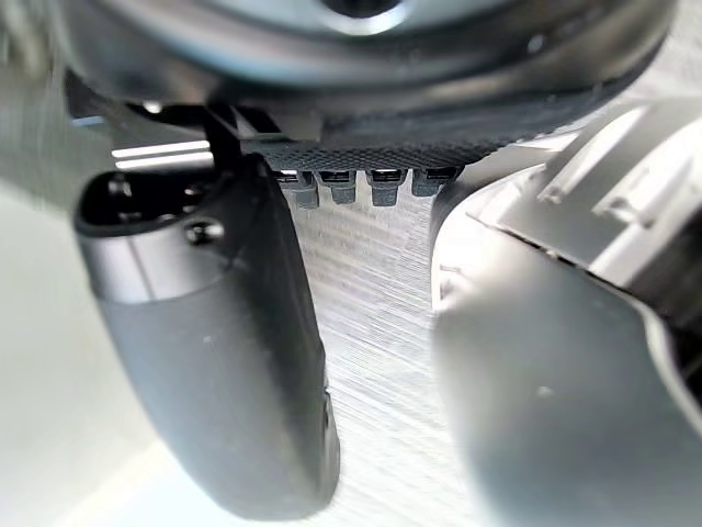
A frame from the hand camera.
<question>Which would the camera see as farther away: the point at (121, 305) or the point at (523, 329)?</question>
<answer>The point at (523, 329) is farther.</answer>
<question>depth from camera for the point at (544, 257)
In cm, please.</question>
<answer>That's 11.2 cm.</answer>
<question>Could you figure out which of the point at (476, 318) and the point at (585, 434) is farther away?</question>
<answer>The farther one is the point at (476, 318).</answer>
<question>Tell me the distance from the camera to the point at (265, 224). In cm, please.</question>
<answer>Roughly 5.3 cm from the viewpoint.</answer>
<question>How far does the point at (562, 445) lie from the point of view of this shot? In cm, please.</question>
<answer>Close to 10.7 cm.</answer>
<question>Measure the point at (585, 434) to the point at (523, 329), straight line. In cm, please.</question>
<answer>Approximately 3.0 cm.</answer>
